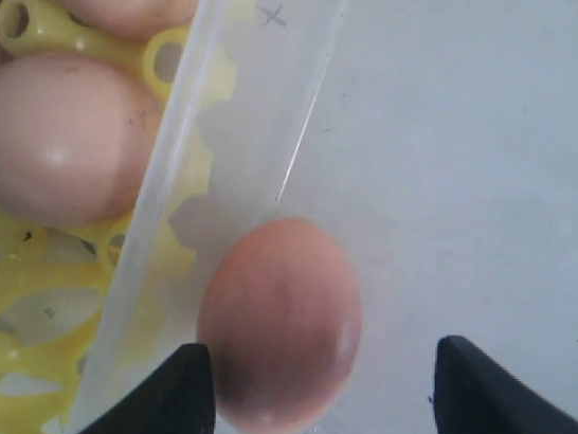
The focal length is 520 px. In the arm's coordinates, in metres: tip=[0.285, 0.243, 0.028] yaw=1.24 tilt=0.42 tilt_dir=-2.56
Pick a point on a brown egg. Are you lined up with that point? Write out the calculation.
Brown egg: pixel (125, 18)
Going straight down, the gripper lands at: (322, 379)
Error right in the image ≈ -0.052 m
Error up in the image ≈ 0.084 m
Image right, in the arm's axes = (cos(yaw), sin(yaw)) = (cos(1.24), sin(1.24)) = (0.325, 0.946)
Image up, in the arm's axes = (-sin(yaw), cos(yaw)) = (-0.946, 0.325)
Move = error right × image right + error up × image up = -0.052 × (0.325, 0.946) + 0.084 × (-0.946, 0.325) = (-0.096, -0.022) m
New position = tip + move = (0.285, 0.243) + (-0.096, -0.022) = (0.189, 0.221) m
Length of the move = √((-0.096)² + (-0.022)²) = 0.098 m
Lined up (within 0.02 m)? 0.098 ≥ 0.02, so no
